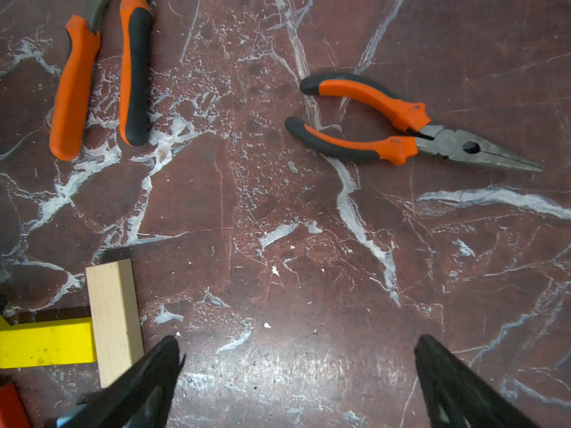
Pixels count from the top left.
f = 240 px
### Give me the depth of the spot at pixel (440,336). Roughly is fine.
7 inches

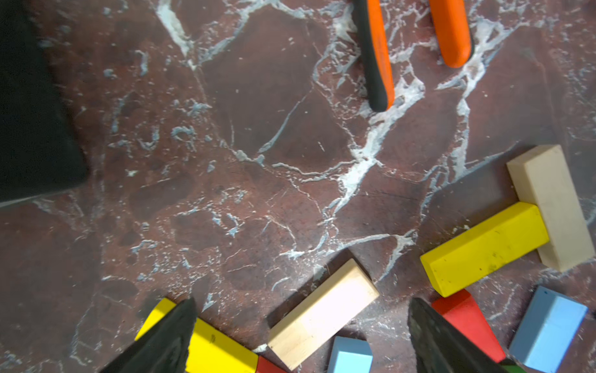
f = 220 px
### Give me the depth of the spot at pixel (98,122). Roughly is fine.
6 inches

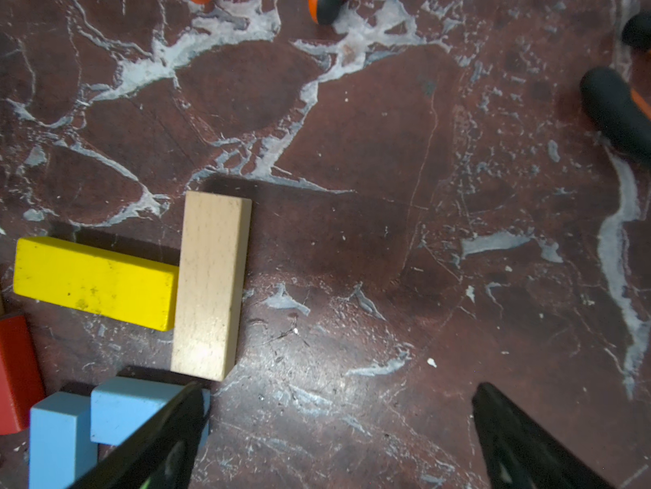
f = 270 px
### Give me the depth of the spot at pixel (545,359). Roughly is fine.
5 inches

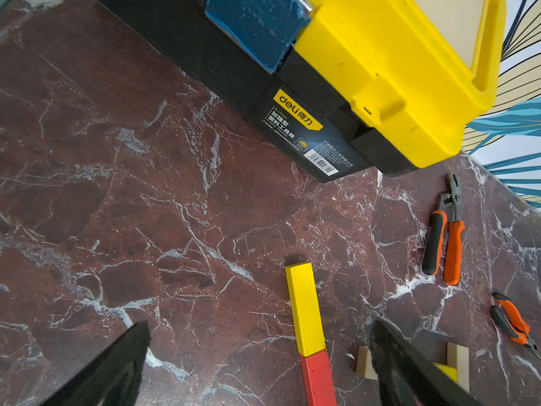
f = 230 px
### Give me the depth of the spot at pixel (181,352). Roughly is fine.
8 inches

